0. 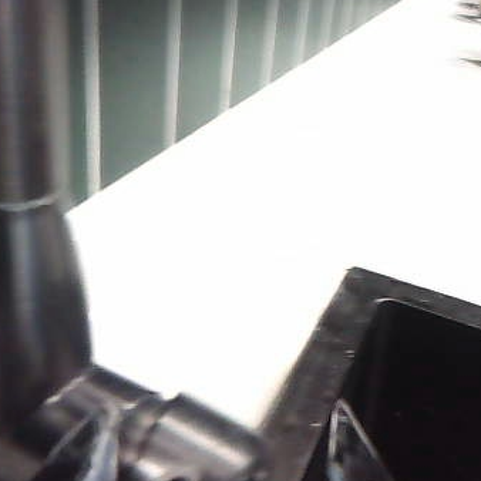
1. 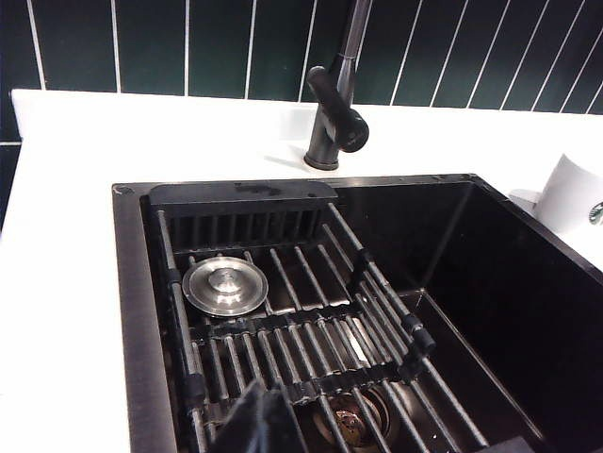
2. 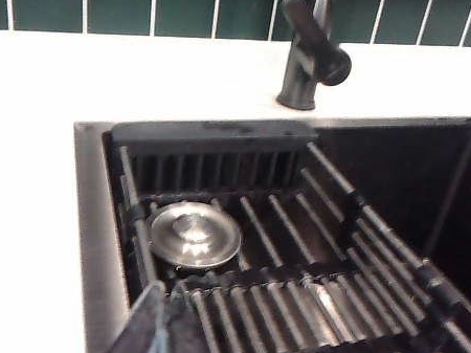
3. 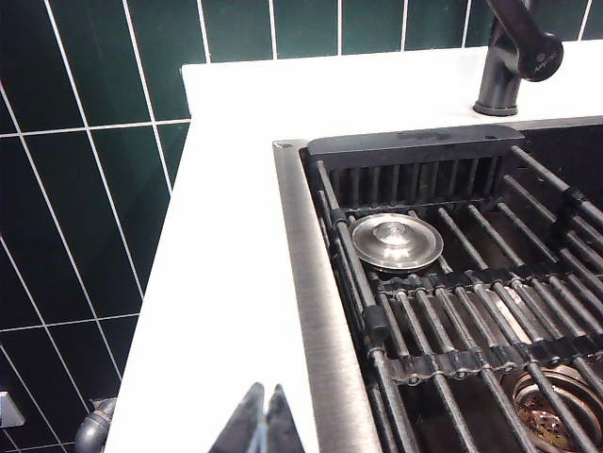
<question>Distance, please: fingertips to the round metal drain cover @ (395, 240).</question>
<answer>Roughly 11.4 in</answer>
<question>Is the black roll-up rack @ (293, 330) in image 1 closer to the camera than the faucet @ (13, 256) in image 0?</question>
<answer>No</answer>
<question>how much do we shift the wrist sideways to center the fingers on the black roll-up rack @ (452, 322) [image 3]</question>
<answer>Right 4.4 in</answer>
